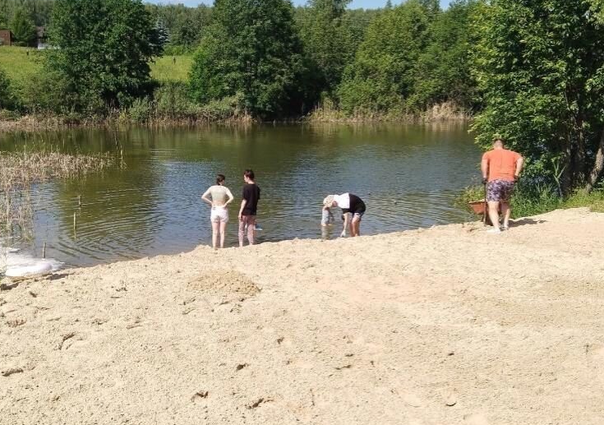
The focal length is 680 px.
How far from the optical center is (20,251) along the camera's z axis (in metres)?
15.4

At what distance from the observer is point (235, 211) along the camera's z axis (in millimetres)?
20463

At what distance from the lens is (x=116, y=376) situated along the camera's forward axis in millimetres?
6250

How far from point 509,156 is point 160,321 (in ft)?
27.5

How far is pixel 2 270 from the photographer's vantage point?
41.4ft

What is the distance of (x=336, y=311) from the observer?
8380mm

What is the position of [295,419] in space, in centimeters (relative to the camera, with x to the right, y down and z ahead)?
(-6, 170, 571)

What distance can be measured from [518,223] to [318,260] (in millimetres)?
5871

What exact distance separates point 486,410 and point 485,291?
3442 millimetres

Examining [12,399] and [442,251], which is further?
[442,251]

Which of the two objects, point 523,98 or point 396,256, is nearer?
point 396,256

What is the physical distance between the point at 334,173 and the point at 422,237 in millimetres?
16836

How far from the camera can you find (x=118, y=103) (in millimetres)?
55882

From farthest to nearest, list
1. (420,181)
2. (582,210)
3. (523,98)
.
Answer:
(420,181), (523,98), (582,210)

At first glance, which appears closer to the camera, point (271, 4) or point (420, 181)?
point (420, 181)

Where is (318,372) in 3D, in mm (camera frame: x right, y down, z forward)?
(145, 1511, 6565)

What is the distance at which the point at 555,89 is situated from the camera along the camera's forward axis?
1949 centimetres

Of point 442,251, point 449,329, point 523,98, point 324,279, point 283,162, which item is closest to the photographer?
point 449,329

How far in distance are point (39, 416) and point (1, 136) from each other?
39.3 m

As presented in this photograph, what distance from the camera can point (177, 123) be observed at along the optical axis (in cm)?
5347

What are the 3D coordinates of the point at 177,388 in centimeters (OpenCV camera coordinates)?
(-112, 157, 609)

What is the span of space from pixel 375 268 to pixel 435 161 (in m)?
24.5

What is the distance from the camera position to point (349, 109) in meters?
64.3
